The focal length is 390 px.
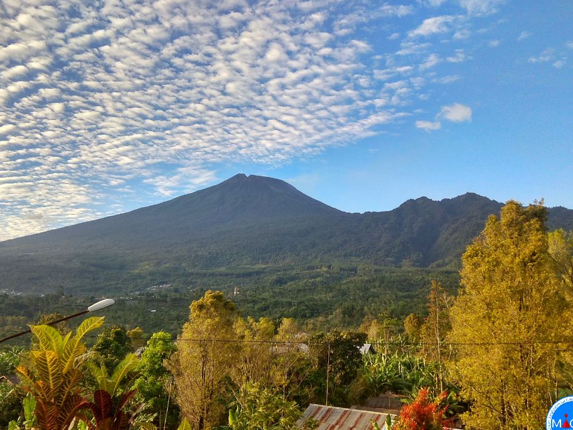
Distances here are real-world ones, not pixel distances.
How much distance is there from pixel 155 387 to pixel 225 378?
327 cm

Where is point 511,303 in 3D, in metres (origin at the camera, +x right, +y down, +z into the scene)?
(5.71, 2.25, 9.74)

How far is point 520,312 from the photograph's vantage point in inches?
381

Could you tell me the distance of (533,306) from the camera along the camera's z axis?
963cm

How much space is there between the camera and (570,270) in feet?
48.7

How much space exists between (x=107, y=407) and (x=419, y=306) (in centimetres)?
4653

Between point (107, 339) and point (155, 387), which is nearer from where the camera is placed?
point (155, 387)

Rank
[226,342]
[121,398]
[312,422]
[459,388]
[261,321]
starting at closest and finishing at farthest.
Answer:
1. [121,398]
2. [312,422]
3. [226,342]
4. [459,388]
5. [261,321]

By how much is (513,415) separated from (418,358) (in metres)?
15.3

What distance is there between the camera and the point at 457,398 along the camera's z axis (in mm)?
18495

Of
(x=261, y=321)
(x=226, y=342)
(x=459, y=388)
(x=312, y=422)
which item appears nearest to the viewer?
(x=312, y=422)

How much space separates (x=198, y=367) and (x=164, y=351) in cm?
461

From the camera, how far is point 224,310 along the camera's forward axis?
16.6m

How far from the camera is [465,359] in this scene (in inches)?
397

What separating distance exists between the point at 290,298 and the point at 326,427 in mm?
54850

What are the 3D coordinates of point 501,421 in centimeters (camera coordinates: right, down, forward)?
(552, 531, 980)

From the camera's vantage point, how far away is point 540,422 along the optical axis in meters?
9.11

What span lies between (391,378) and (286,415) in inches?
634

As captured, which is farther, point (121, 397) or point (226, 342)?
point (226, 342)

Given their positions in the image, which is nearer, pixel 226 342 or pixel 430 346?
pixel 226 342

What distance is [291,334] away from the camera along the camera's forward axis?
2318 cm

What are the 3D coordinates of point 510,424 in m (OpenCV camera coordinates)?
(5.73, 5.36, 9.77)

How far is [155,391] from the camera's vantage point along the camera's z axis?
18.0 metres
